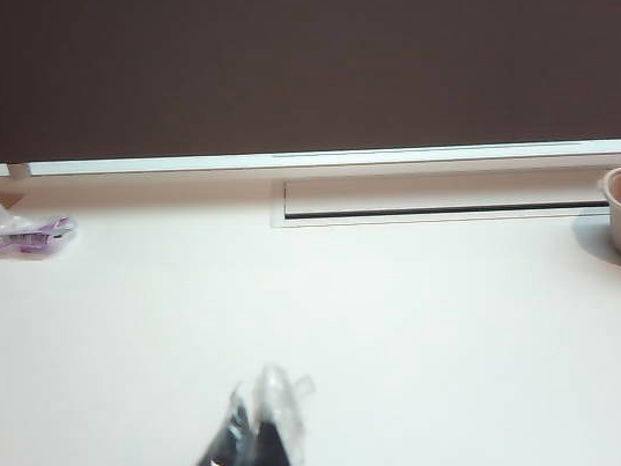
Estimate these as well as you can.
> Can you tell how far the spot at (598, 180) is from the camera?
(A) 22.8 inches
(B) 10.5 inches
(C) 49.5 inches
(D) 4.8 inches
A
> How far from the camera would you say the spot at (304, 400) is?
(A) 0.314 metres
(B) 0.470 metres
A
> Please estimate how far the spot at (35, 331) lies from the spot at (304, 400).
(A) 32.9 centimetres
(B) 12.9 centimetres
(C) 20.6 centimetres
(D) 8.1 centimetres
C
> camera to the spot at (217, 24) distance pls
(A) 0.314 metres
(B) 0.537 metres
B
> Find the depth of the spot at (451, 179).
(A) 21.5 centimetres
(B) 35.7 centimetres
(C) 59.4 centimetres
C
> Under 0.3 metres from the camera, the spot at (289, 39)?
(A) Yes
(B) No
B
